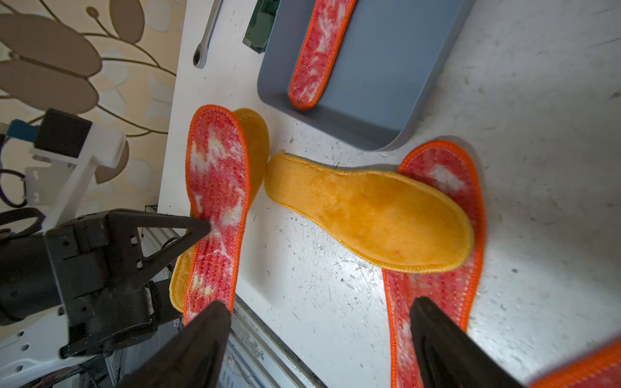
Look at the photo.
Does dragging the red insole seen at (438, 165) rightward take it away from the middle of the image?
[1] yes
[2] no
[1]
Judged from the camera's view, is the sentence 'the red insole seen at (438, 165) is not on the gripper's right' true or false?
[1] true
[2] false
[2]
